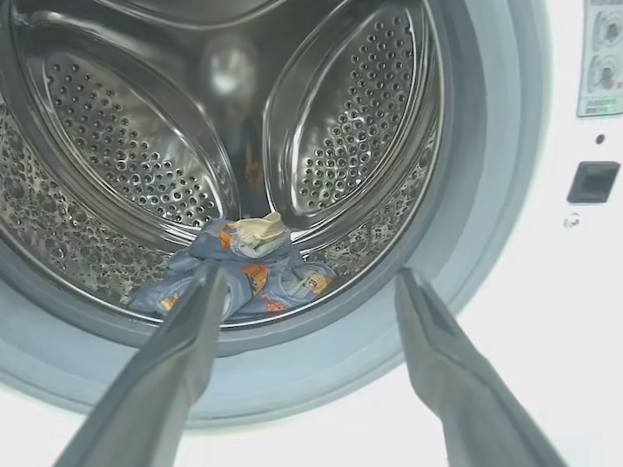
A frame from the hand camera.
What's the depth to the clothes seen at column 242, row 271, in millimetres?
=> 363 millimetres from the camera.
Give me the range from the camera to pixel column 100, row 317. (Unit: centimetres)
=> The depth is 30.2 centimetres.
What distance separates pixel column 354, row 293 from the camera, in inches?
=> I'd say 12.2 inches.
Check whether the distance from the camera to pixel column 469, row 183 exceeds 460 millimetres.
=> nope
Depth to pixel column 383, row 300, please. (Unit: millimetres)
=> About 285 millimetres.
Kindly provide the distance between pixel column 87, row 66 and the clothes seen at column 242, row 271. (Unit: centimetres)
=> Somewhere around 30.6 centimetres.
